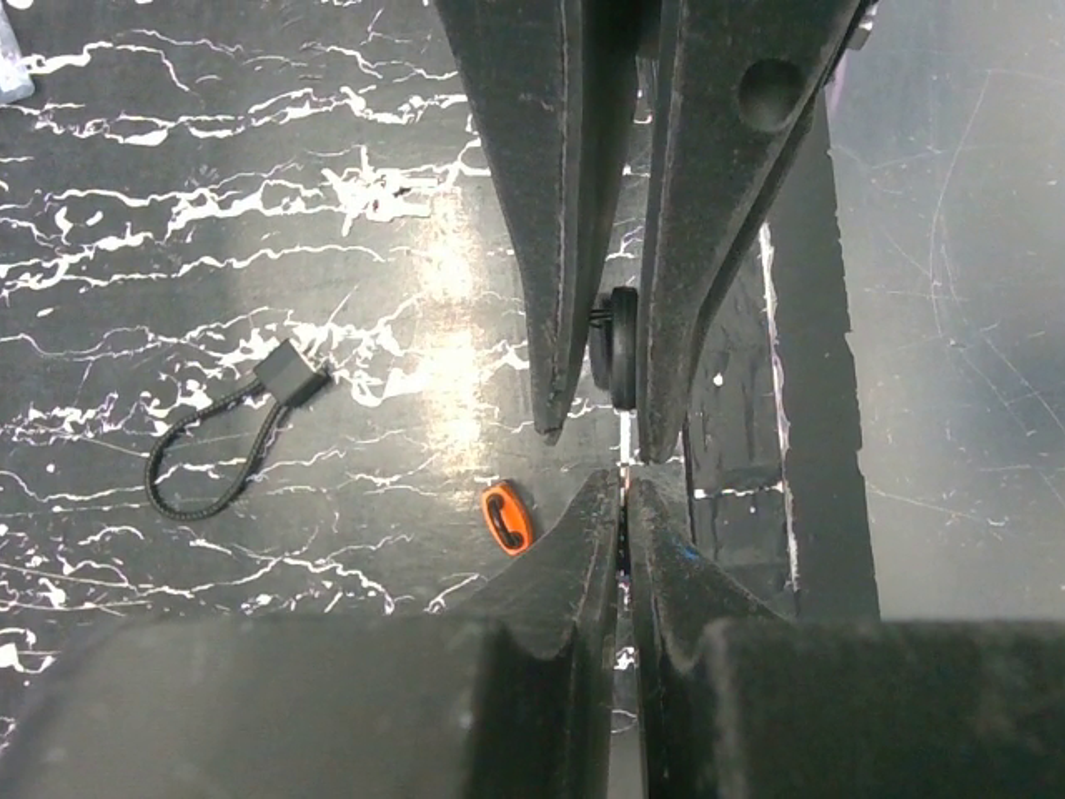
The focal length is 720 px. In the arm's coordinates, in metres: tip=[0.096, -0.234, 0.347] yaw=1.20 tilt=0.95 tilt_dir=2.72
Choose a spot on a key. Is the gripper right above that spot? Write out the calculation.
Key: at (616, 353)
Where the gripper would land: (588, 468)
Offset right in the picture ~ -0.002 m
Offset up in the picture ~ 0.026 m
Picture right, in the arm's axes = (cos(yaw), sin(yaw)) = (cos(1.20), sin(1.20)) = (0.362, 0.932)
Picture up, in the arm's axes = (-sin(yaw), cos(yaw)) = (-0.932, 0.362)
Move = offset right * picture right + offset up * picture up = -0.002 * (0.362, 0.932) + 0.026 * (-0.932, 0.362) = (-0.025, 0.008) m
Goal = tip + move = (0.096, -0.234) + (-0.025, 0.008) = (0.071, -0.226) m
Distance to move = sqrt((-0.025)**2 + 0.008**2) = 0.026 m
Lined up (within 0.02 m)? 0.026 >= 0.02, so no
